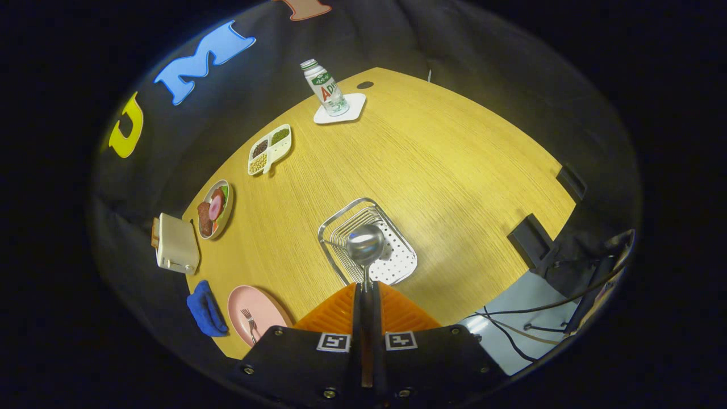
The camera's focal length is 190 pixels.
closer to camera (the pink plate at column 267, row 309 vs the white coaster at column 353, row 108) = The pink plate
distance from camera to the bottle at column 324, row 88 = 0.335 m
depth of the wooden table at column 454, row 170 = 0.272 m
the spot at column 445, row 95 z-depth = 0.360 m
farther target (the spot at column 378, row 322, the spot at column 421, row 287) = The spot at column 421, row 287
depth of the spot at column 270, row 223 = 0.353 m
